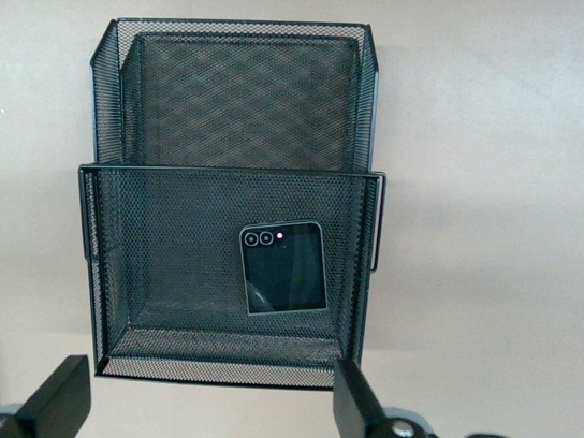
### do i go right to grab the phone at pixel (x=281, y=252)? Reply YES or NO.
YES

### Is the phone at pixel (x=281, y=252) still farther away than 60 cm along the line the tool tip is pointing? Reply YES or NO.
NO

